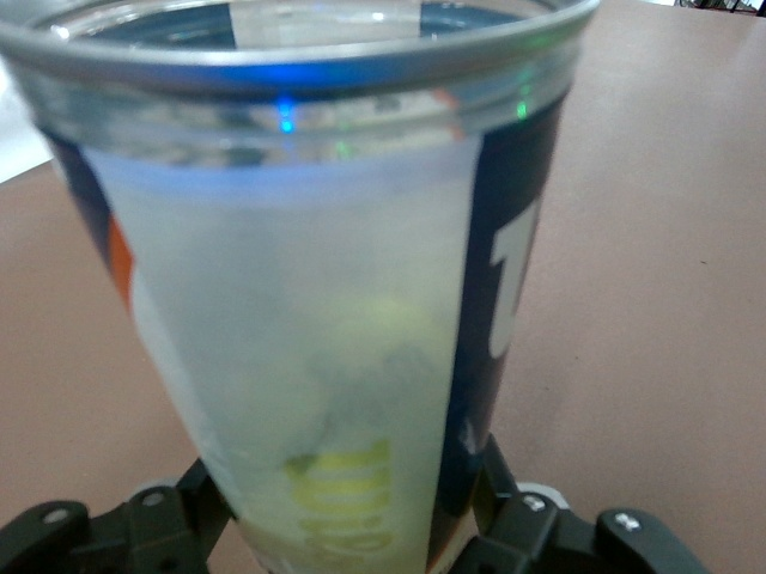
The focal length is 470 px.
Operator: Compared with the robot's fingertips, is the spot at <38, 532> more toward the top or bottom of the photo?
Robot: bottom
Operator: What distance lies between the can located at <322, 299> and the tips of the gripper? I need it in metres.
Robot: 0.119
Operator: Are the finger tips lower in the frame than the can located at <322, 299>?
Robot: yes
